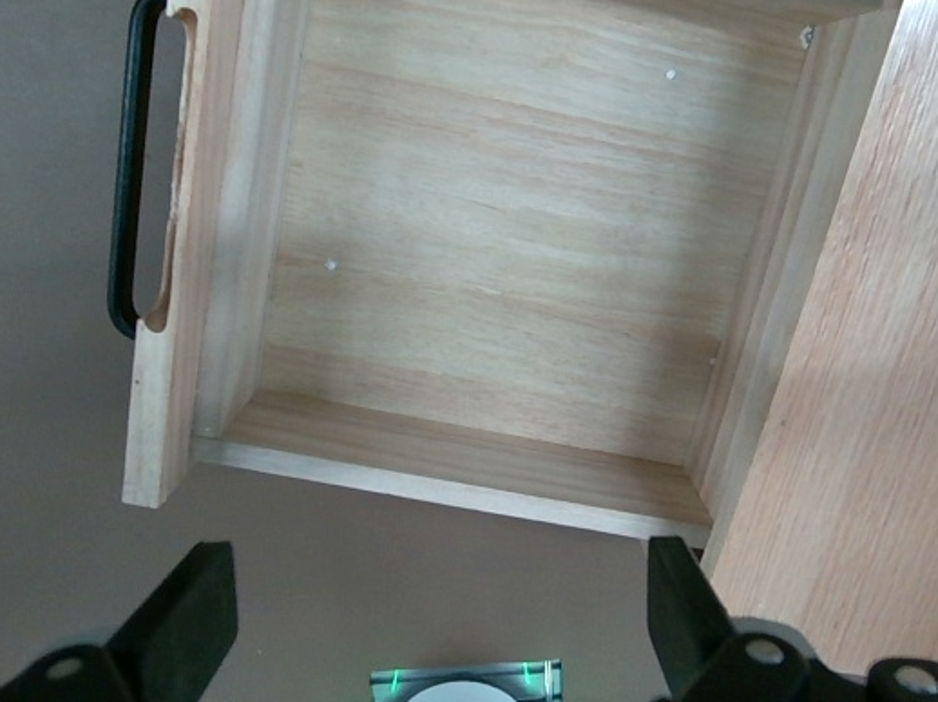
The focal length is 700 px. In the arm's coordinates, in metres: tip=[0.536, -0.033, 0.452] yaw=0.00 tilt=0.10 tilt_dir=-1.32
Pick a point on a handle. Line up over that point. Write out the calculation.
Handle: pixel (147, 11)
Going straight down, the gripper lands at: (453, 274)
Error right in the picture ~ -0.130 m
Error up in the picture ~ 0.134 m
Picture right, in the arm's axes = (cos(yaw), sin(yaw)) = (cos(0.00), sin(0.00)) = (1.000, 0.000)
Picture up, in the arm's axes = (-sin(yaw), cos(yaw)) = (0.000, 1.000)
Move = error right * picture right + error up * picture up = -0.130 * (1.000, 0.000) + 0.134 * (0.000, 1.000) = (-0.130, 0.134) m
New position = tip + move = (0.536, -0.033) + (-0.130, 0.134) = (0.406, 0.101) m
Distance to move = sqrt((-0.130)**2 + 0.134**2) = 0.187 m
Already lined up (within 0.02 m)? 0.187 >= 0.02, so no
